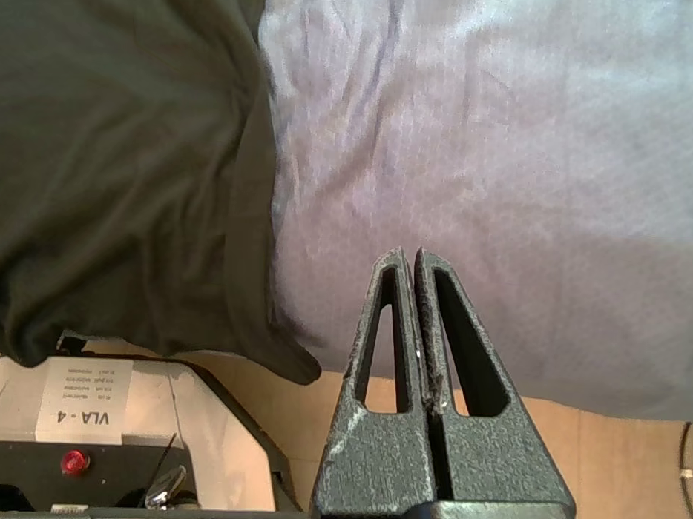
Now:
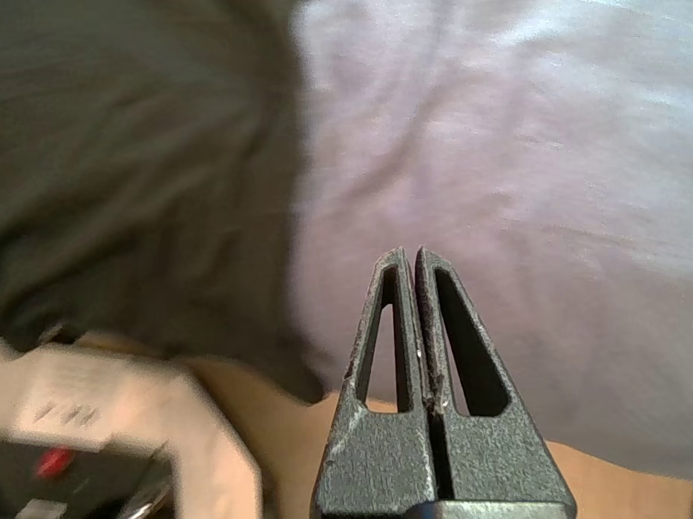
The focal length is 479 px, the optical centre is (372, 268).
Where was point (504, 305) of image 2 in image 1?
[471, 278]
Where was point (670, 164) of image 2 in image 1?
[611, 136]
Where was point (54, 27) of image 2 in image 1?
[34, 62]
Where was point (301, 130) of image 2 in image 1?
[272, 135]
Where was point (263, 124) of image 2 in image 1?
[237, 133]
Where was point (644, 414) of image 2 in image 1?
[605, 363]
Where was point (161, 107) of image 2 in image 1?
[141, 127]
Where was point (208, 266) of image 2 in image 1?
[200, 267]
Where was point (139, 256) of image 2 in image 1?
[136, 263]
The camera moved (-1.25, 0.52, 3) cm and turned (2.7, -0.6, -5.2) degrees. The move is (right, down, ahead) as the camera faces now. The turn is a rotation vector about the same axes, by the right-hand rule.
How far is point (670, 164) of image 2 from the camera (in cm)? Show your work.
Match in image 1: (611, 136)
Lens distortion: small
With the camera's turn undone = (611, 136) rotated by (-2.7, 0.6, 5.2) degrees = (625, 182)
Shift in x = 625 − 670 = -45 px
Pixels from centre = 625 − 372 = 253 px
Depth = (focal length × move right − pixels from centre × move ahead) / shift = (479 × (-1.25) − 253 × 3) / (-45) = (-598.75 − 759) / (-45) = -1357.75 / (-45) = 30.2 cm
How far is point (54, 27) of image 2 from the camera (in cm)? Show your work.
Match in image 1: (34, 62)
Lens distortion: small
With the camera's turn undone = (34, 62) rotated by (-2.7, 0.6, 5.2) degrees = (67, 61)
Shift in y = 61 − 27 = 34 px
Pixels from centre = 61 − 268 = -207 px
Depth = (focal length × move down − pixels from centre × move ahead) / shift = (479 × 0.52 − (-207) × 3) / 34 = (249.08 − (-621)) / 34 = 870.08 / 34 = 25.6 cm
